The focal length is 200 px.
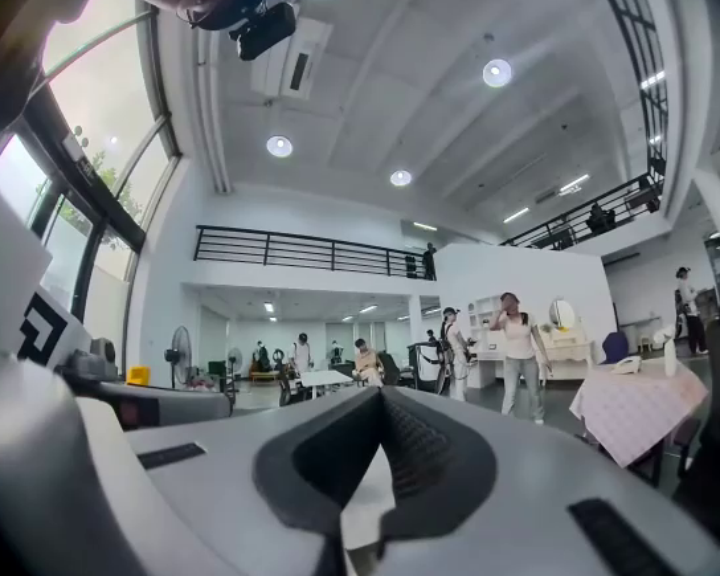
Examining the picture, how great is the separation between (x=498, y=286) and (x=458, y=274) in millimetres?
1046

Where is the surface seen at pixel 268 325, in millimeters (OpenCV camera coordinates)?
(-2830, 1119, 5872)

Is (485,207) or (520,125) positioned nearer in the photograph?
(520,125)

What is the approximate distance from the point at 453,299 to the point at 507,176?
3.903 meters

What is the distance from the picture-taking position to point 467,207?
5630 millimetres

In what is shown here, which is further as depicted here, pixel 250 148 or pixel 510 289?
pixel 250 148

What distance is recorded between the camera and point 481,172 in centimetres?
434.0

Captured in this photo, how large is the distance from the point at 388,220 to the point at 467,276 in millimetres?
2725

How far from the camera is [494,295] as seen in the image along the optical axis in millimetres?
3391

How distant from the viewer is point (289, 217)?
441.4 cm

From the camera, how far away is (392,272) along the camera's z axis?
502.3cm

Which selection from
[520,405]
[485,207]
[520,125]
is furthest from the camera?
[485,207]

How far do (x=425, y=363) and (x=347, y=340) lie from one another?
11.162ft

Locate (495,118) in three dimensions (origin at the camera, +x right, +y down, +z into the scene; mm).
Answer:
(2870, -3829, 2976)

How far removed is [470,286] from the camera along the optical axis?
392.3cm

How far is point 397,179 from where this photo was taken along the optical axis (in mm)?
4253

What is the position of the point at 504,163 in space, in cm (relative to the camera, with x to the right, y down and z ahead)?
(367.4, -330.9, 385.5)

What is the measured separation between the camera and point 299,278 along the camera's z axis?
13.266ft

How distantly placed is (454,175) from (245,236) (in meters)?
5.501

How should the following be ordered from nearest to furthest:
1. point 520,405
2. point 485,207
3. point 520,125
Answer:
point 520,405
point 520,125
point 485,207

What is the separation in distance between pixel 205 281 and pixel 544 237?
7292 mm

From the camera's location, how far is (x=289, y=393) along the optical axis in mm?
2272

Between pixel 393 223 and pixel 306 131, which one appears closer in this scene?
pixel 306 131
